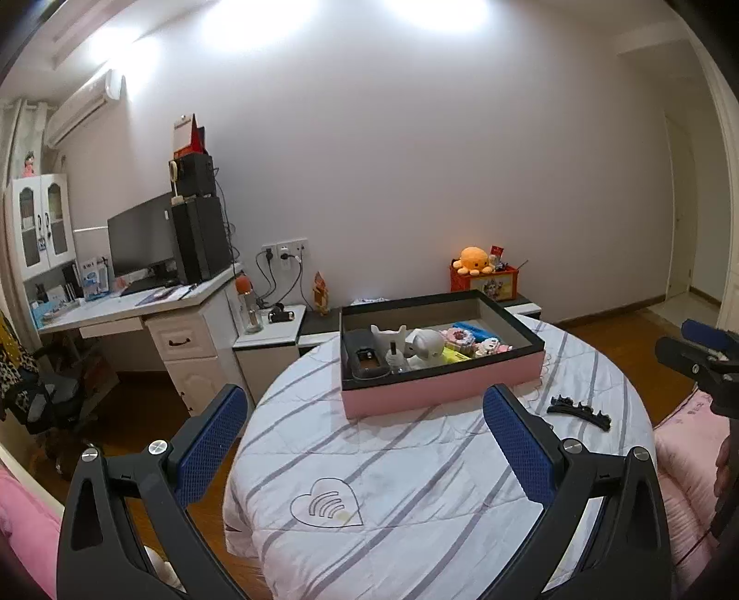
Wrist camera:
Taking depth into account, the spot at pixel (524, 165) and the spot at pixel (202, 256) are one hundred seventy-five centimetres apart.
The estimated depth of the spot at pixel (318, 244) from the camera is one hundred forty-two centimetres.
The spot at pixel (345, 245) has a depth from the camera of one hundred forty-three centimetres.
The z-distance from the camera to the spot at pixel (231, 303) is one hundred twenty centimetres.
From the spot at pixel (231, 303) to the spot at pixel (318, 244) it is fifty-three centimetres.
